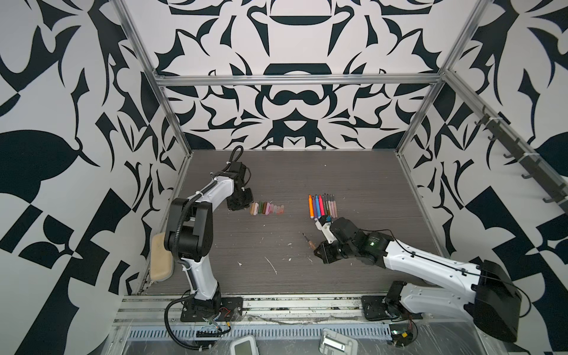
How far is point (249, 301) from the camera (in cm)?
77.3
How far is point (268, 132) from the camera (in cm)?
119.3
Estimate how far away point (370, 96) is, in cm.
103.3
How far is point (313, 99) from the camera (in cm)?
104.5
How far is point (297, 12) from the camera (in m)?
0.78
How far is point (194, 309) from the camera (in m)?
0.69
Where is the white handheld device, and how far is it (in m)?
(247, 345), 0.655 m
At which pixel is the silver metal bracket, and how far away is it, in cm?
(332, 342), 67.8 cm
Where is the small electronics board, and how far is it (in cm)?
(402, 335), 71.1 cm
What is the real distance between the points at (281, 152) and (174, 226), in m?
0.82
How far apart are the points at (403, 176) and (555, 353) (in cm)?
73.7
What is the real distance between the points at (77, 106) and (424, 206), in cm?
135.3
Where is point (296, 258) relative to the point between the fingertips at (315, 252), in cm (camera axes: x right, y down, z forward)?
-6.4, 4.7, 6.7
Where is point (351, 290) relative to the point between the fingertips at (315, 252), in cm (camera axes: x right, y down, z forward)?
12.8, 13.4, -0.1
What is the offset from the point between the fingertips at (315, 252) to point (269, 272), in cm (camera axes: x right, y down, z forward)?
-16.7, 8.6, 3.8
